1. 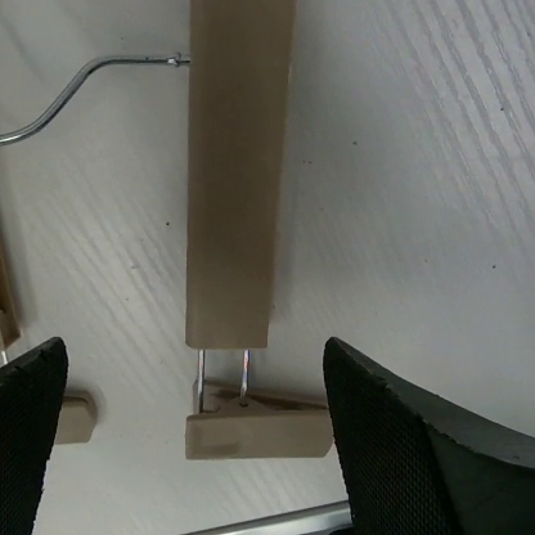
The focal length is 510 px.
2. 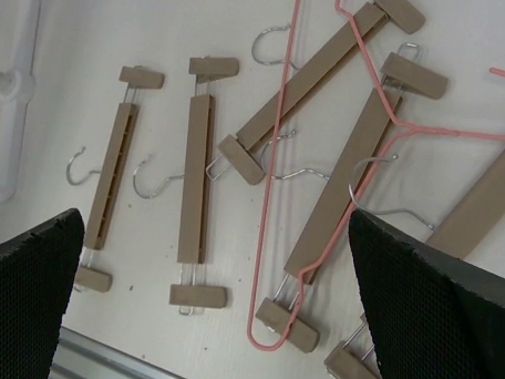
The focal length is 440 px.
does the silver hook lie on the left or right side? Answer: right
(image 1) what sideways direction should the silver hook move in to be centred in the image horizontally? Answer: right
